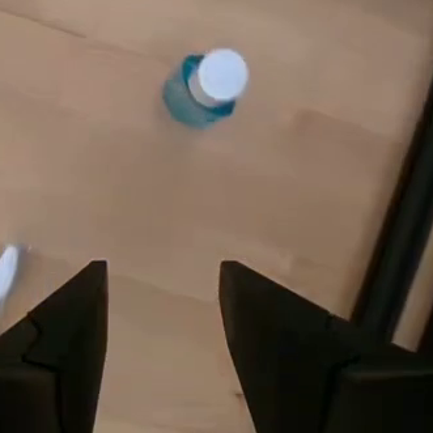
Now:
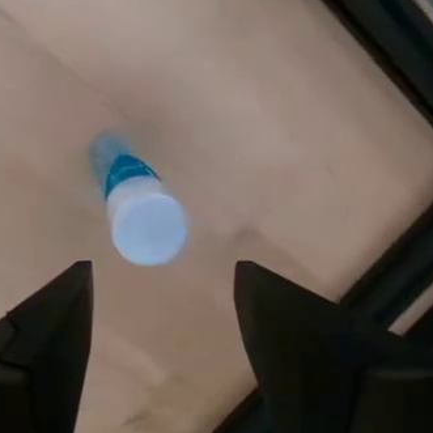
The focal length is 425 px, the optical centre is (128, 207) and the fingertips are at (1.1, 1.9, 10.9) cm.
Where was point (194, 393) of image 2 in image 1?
[322, 270]
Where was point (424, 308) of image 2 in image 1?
out of view
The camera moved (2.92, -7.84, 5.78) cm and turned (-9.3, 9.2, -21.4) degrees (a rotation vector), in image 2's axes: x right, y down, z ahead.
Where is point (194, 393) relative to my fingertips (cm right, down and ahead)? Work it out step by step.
Match in image 1: (322, 270)
Lens distortion: small
Without the rotation = (322, 270) rotated by (9.3, -9.2, 21.4) degrees = (222, 250)
Shift in y = 250 - 393 = -143 px
Pixels from centre = 250 - 207 = 43 px
Depth = (focal length * move down - pixels from centre * move ahead) / shift = (425 * (-7.84) - 43 * 5.78) / (-143) = (-3332 - 248.54) / (-143) = -3580.54 / (-143) = 25.0 cm
Right of the camera = (x - centre x) * depth / focal length = (194 - 128) * 25.0 / 425 = 3.9 cm
Down from the camera = (y - centre y) * depth / focal length = (393 - 207) * 25.0 / 425 = 10.9 cm
Offset = (right, down, depth) - fingertips = (3.9, 10.9, 25.0) - (1.1, 1.9, 10.9) = (2.8, 9.0, 14.1) cm
If I closed now, would that point be between the fingertips? no
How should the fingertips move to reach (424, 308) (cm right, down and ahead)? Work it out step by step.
Match in image 1: out of view, so can't triangulate
Depth by eye ≈ 24.1 cm
Right of the camera ≈ 17.0 cm
Down from the camera ≈ 5.8 cm
Offset = (right, down, depth) - fingertips = (17.0, 5.8, 24.1) - (1.1, 1.9, 10.9) = (15.9, 3.9, 13.2) cm
If I closed now, would that point be between the fingertips? no
